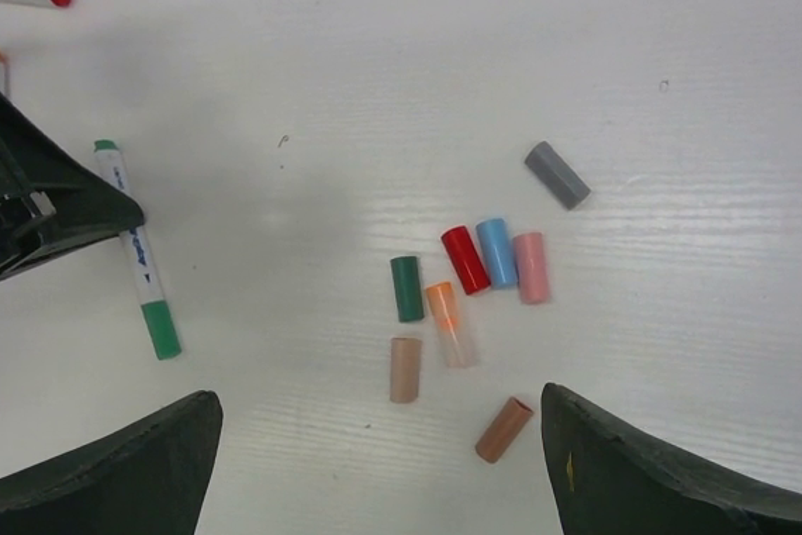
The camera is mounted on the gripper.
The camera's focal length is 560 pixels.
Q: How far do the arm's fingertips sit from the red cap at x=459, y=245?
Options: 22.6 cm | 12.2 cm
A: 12.2 cm
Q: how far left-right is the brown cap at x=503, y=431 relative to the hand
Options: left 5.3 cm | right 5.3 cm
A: right 5.3 cm
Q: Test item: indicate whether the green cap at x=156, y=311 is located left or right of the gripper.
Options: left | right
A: left
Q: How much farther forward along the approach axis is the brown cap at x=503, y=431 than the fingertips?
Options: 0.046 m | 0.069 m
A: 0.046 m
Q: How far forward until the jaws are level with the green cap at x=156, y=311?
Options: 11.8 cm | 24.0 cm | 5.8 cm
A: 11.8 cm
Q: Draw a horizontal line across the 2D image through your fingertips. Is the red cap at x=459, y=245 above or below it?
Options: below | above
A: above
